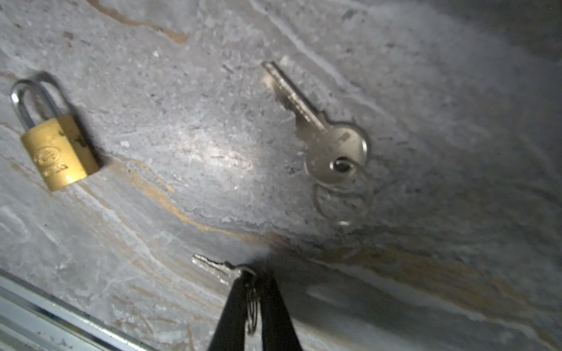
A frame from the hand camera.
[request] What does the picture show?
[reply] A dark gripper is at a small set of keys on a grey stone-patterned surface, with a larger key on a ring and a brass padlock nearby.
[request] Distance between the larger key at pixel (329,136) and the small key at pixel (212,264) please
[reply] roughly 7.1 cm
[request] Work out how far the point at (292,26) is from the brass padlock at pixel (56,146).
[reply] roughly 9.7 cm
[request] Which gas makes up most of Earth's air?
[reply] Nitrogen.
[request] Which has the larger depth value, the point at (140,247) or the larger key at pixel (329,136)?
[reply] the point at (140,247)
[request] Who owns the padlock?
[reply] Can't tell from the photo.
